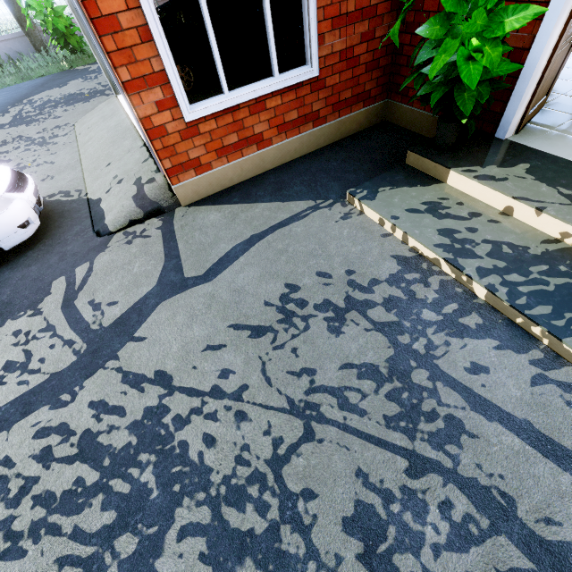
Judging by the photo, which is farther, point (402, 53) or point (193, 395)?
point (402, 53)

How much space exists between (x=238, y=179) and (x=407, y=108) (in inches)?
118

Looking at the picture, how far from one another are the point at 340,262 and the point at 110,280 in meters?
2.79

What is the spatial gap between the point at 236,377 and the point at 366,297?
4.77ft

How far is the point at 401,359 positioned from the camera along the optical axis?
240cm

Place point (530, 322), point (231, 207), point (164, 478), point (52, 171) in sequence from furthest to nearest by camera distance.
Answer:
point (52, 171)
point (231, 207)
point (530, 322)
point (164, 478)

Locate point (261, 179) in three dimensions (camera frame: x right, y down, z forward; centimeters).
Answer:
(-39, -168, 449)

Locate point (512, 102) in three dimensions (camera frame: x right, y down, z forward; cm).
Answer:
(267, -216, 337)

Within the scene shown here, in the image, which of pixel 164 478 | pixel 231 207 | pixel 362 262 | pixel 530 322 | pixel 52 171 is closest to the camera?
pixel 164 478

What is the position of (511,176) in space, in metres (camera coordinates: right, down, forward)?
(2.49, -1.21, 3.15)

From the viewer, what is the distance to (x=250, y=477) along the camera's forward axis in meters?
2.02

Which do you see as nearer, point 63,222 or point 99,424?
point 99,424

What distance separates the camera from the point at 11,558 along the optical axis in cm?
192

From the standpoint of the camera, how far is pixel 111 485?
2105 mm

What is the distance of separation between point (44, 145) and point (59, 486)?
779cm

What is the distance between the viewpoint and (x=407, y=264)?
9.92ft

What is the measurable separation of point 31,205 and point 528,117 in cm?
680

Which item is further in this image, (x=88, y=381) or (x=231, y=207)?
(x=231, y=207)

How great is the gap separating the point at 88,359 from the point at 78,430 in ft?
2.22

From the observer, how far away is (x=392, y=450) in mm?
2006

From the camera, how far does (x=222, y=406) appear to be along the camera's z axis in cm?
236

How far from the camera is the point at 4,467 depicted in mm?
2287

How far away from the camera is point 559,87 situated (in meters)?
4.32
